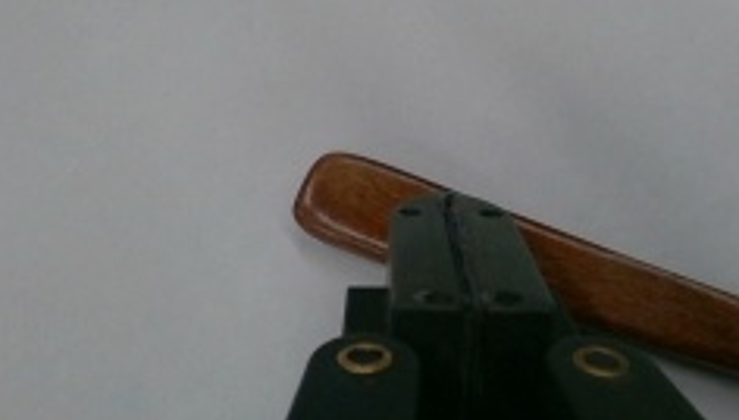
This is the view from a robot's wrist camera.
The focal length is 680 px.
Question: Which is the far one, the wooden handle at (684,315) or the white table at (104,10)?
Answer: Farther: the white table

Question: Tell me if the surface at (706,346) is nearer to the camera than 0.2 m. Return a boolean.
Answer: True

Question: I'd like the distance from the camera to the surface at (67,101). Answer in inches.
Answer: Approximately 5.5 in.

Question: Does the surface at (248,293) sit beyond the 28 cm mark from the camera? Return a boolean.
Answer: False

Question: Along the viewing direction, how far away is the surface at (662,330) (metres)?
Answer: 0.085 m or so.

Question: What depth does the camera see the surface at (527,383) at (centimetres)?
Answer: About 7.2 cm from the camera.

